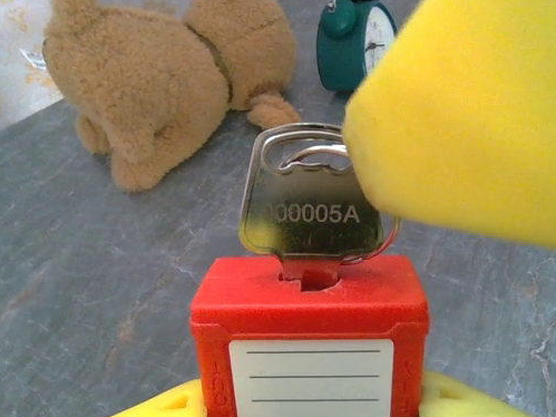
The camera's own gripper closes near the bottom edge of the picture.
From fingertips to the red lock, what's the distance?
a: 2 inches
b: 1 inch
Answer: b
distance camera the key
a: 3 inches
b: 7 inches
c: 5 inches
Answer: a
